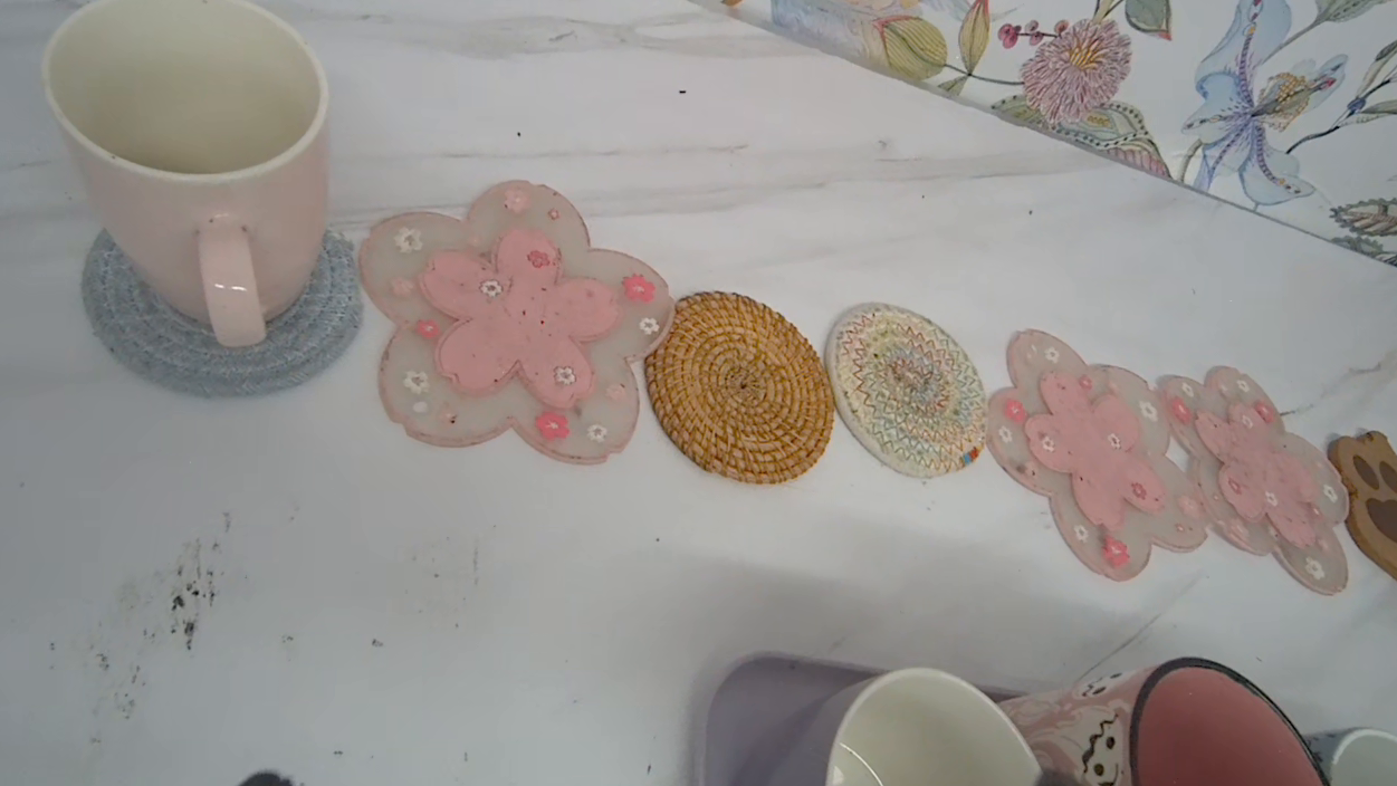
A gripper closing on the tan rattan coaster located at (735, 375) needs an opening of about 10 centimeters.
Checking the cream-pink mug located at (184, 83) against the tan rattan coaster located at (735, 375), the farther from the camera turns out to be the tan rattan coaster.
